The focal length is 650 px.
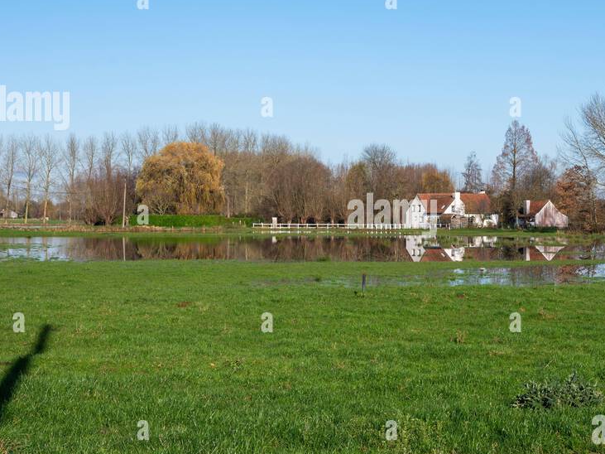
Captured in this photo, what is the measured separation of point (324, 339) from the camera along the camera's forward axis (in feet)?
47.3

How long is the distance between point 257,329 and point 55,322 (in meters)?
4.93

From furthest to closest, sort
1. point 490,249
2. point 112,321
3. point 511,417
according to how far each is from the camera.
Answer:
point 490,249
point 112,321
point 511,417

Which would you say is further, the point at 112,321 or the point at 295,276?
the point at 295,276

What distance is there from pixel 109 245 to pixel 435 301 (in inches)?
1940

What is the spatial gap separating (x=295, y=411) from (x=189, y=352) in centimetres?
547

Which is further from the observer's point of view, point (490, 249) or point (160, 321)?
point (490, 249)

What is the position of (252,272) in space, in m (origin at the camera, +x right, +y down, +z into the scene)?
(-2.51, 2.38, 34.10)

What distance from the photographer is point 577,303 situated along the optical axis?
1991cm

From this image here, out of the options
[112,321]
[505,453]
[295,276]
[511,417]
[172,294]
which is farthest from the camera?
[295,276]

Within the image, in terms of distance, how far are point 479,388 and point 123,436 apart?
4.76 metres

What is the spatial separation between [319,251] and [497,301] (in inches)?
1353

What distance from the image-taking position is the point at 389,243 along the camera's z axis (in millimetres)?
67881

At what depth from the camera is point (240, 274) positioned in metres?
33.2

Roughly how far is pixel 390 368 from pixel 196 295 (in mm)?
13628

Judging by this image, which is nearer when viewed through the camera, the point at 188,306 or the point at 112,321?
the point at 112,321

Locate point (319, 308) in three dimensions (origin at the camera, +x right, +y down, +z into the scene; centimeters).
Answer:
(53, 241, 1926)

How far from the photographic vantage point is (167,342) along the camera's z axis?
562 inches

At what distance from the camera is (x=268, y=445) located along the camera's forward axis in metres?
6.58

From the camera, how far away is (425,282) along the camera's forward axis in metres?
28.4

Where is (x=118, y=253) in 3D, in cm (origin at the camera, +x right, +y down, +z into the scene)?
(-1415, 212, 5360)

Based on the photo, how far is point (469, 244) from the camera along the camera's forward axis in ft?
210

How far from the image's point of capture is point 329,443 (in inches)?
259
